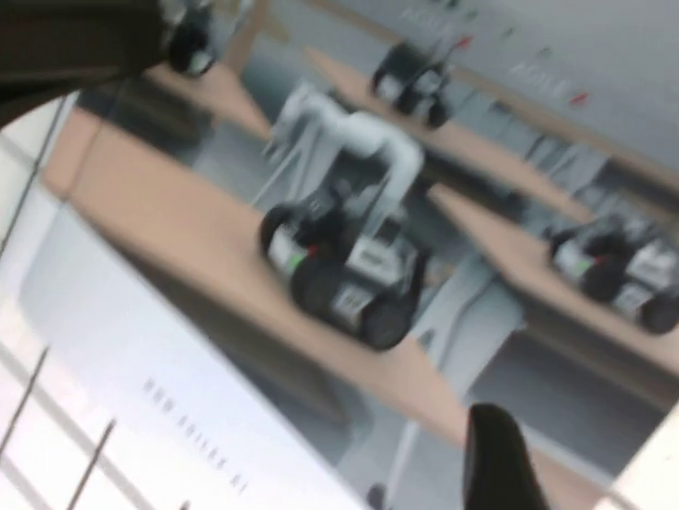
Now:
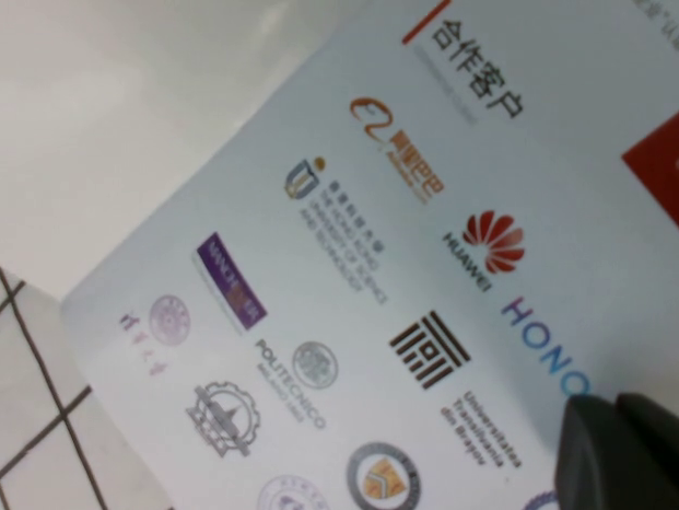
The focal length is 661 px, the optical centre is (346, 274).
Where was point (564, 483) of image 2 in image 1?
on the gripper
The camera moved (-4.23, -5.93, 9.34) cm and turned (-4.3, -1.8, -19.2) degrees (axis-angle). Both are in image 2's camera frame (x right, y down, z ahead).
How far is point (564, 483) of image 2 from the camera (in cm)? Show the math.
Same point in image 1: it moves with the camera, so can't triangulate
Estimated depth ≈ 11.5 cm
